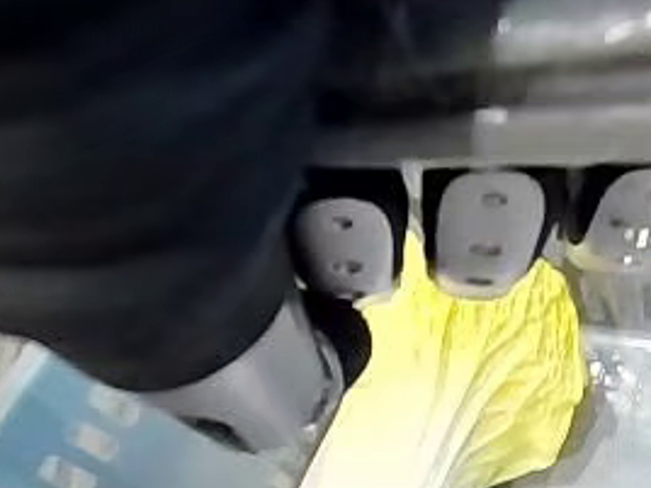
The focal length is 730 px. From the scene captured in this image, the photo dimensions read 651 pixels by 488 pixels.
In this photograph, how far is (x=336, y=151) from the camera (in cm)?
7.0

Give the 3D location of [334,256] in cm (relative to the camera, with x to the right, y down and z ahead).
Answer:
(0.1, 0.2, 9.4)

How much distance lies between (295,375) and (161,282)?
0.104 feet

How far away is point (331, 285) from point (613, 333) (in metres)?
0.274

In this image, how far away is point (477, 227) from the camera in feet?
0.305

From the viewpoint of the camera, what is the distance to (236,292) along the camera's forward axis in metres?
0.072

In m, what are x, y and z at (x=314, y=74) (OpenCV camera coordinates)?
(-0.001, -0.014, 0.064)

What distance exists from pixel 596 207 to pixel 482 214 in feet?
0.045

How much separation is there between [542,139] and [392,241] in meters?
0.033

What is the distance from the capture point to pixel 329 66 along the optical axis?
0.210 ft

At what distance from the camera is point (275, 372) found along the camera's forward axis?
0.089 metres

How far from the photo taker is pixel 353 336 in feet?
0.368

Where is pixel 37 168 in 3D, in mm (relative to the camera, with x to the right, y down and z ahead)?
(-20, -5, 53)

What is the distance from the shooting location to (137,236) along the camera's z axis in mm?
61

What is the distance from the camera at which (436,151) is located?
68mm

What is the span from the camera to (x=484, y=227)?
93 mm
